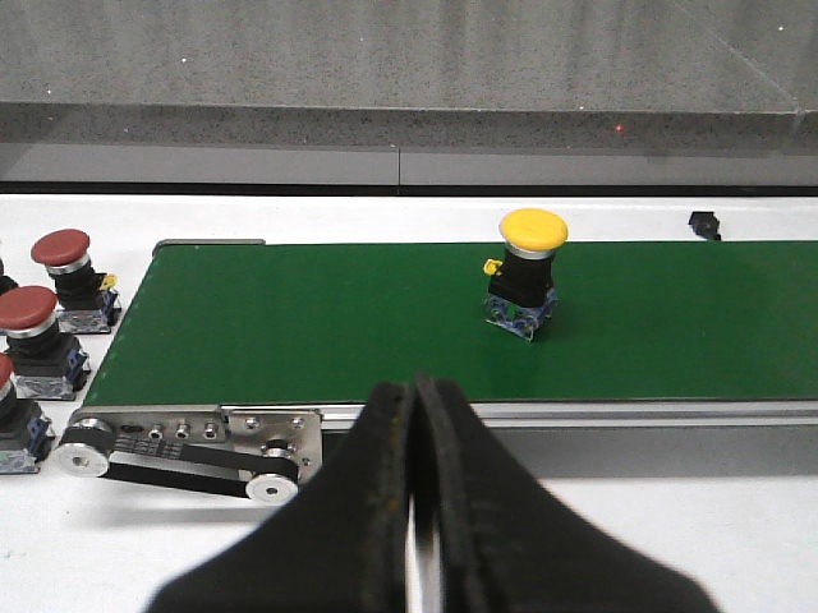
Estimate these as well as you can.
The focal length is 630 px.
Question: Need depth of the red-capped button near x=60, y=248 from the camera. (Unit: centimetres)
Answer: Approx. 43.5 centimetres.

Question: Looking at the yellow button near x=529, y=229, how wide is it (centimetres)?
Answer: Approx. 3.5 centimetres.

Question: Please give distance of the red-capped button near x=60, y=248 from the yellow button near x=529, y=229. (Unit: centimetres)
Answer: Approx. 32.0 centimetres.

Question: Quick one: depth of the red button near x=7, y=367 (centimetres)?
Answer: Approx. 35.2 centimetres.

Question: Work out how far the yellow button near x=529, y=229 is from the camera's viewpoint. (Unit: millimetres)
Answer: Approx. 341 millimetres.

